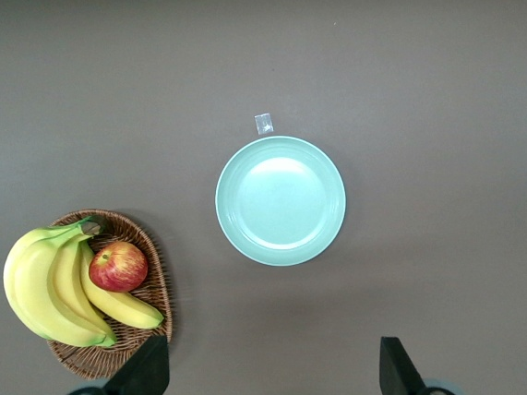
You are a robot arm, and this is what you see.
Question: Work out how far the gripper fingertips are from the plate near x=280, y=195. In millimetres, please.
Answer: 406 mm

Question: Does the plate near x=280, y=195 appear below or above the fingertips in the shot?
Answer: above

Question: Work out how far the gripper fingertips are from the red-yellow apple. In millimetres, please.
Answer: 419 mm

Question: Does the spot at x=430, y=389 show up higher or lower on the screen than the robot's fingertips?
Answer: lower

